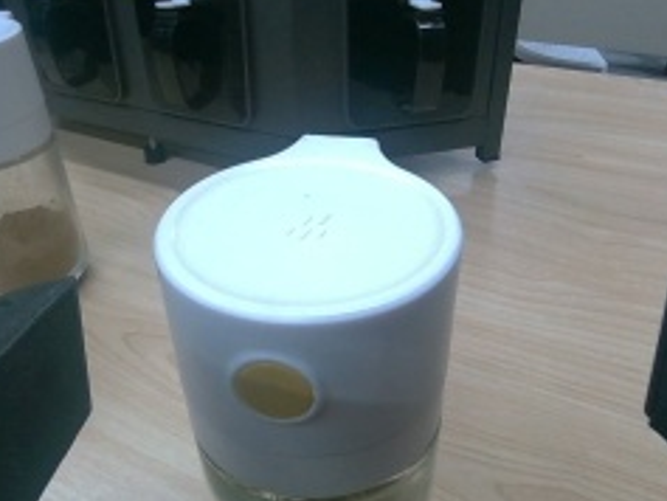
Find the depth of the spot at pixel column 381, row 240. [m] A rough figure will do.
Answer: Roughly 0.11 m.
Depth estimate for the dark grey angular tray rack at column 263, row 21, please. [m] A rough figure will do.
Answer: It's 0.34 m away.
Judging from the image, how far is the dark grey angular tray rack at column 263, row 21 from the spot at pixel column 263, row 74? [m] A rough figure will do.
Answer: Around 0.03 m, point to point.
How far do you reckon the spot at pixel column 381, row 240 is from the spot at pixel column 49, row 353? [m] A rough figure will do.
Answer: Straight line: 0.06 m.
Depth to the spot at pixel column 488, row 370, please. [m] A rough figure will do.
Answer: Around 0.27 m.
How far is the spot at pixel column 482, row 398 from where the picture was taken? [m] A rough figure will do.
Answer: It's about 0.25 m away.
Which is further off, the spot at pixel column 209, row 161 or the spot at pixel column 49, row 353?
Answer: The spot at pixel column 209, row 161 is deeper.
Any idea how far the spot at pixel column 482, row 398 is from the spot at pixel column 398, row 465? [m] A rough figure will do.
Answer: Somewhere around 0.14 m.
